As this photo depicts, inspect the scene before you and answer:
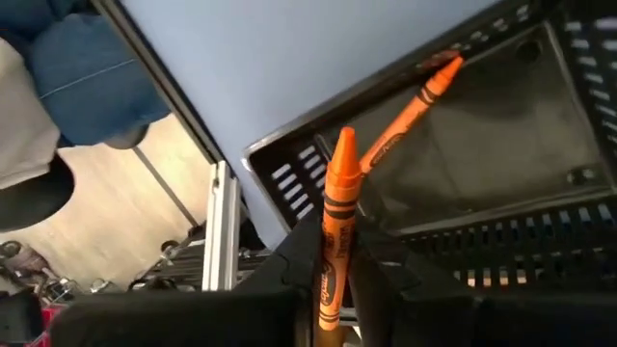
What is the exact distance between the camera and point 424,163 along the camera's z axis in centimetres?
18.8

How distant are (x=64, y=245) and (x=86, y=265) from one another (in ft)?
0.592

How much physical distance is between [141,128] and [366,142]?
0.569 meters

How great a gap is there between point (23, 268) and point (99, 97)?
1874 millimetres

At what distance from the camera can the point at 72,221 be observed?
1.748 meters

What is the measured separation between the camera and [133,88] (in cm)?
50.8

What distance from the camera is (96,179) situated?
61.45 inches

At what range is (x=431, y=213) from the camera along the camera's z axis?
0.204 meters

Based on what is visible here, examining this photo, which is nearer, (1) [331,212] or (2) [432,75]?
(1) [331,212]

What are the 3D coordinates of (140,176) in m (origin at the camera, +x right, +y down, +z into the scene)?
(-0.757, 0.007, 1.414)

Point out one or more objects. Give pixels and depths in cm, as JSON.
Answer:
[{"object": "upright orange crayon", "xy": [336, 208], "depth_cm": 7.8}, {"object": "black tray", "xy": [501, 183], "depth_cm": 17.1}]

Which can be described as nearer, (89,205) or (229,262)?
(229,262)

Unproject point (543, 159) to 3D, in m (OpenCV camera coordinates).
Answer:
(0.118, -0.008, 0.156)

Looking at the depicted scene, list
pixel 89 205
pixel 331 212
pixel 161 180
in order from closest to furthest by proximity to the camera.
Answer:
pixel 331 212, pixel 161 180, pixel 89 205

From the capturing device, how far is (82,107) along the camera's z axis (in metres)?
0.532

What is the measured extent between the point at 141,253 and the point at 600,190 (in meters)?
1.863

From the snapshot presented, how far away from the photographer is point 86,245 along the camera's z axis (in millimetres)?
1788

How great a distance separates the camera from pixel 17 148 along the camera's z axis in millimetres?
518
